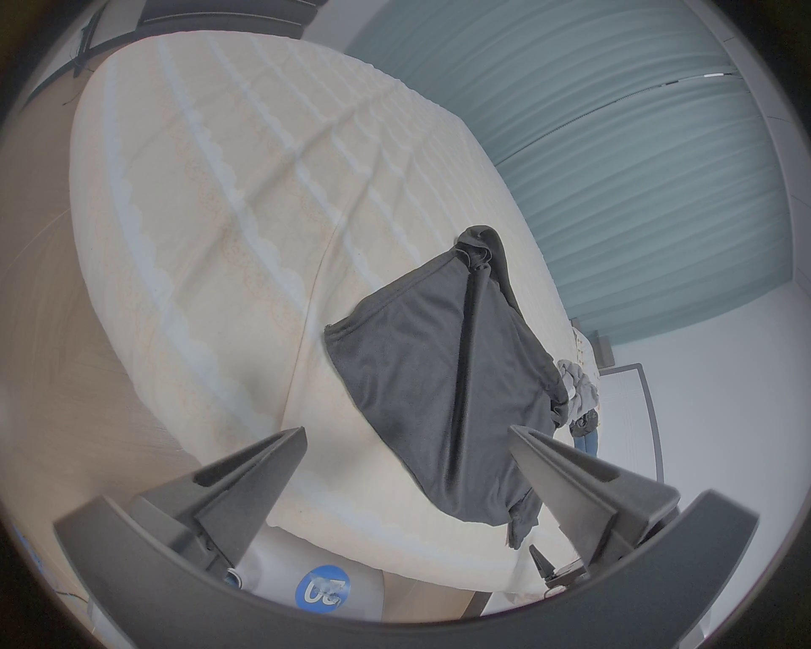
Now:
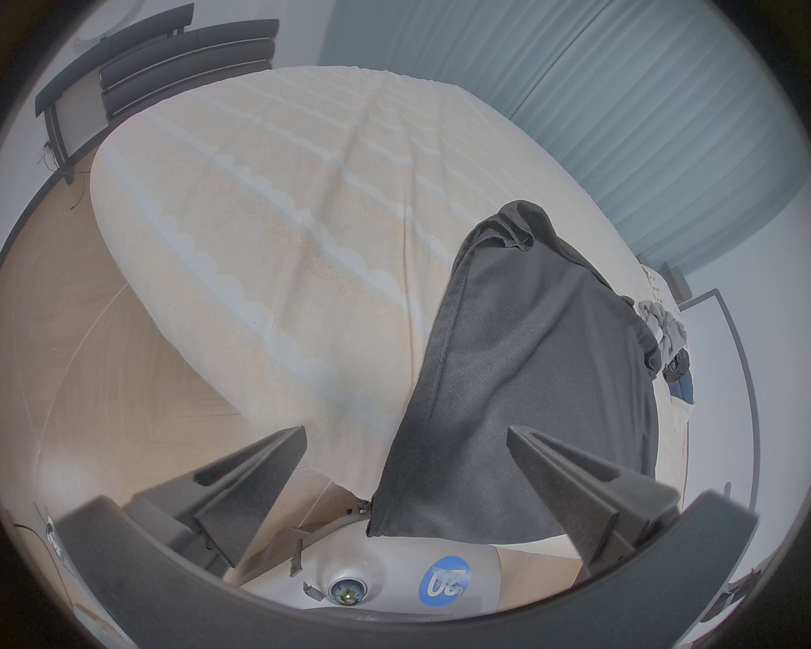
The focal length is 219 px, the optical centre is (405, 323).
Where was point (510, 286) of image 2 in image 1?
[423, 318]
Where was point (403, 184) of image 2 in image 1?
[351, 193]
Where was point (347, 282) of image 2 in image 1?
[254, 274]
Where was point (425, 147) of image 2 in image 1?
[392, 164]
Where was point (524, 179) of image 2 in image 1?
[481, 222]
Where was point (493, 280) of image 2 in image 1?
[407, 308]
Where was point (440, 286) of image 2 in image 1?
[348, 301]
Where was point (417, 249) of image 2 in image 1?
[338, 260]
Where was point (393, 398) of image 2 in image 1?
[266, 398]
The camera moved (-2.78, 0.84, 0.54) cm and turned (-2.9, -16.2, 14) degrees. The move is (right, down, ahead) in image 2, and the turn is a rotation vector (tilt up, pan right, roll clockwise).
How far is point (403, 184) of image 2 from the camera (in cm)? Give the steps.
Same point in image 1: (351, 193)
Lens distortion: too large to triangulate
Estimated depth ≈ 19.9 cm
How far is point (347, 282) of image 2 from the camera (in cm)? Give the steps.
Same point in image 1: (254, 274)
Lens distortion: too large to triangulate
Estimated depth ≈ 14.1 cm
